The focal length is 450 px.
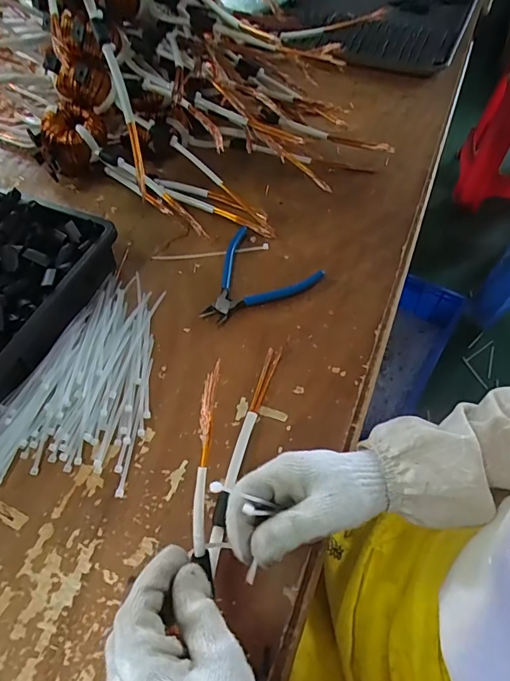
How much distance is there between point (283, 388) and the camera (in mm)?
476

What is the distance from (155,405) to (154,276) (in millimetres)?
173

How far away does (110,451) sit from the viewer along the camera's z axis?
0.45 m

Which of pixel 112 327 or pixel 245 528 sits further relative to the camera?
pixel 112 327

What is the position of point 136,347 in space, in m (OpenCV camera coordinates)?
(-0.131, 0.008, 0.503)

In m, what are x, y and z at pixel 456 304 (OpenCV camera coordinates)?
(0.578, -0.102, 1.301)

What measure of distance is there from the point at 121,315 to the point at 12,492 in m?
0.21

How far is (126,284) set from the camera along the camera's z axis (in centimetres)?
55.2

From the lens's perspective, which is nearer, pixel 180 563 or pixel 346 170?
pixel 180 563

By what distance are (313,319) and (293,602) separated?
284mm

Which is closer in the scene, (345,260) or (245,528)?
(245,528)

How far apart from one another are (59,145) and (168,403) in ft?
1.26

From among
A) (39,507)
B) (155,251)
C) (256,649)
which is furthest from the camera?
(155,251)

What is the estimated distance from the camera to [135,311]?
527mm

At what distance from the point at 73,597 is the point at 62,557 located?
3.5cm

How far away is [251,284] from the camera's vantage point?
21.83 inches

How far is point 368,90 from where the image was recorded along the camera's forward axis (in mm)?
729

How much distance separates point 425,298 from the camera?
4.266 feet

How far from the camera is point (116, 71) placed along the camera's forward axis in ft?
1.65

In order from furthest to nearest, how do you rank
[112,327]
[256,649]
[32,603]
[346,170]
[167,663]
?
[346,170], [112,327], [32,603], [256,649], [167,663]

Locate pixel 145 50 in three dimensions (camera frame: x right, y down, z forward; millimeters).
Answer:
(-146, -387, 604)

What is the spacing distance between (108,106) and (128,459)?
1.491 feet

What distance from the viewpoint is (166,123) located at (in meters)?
0.66
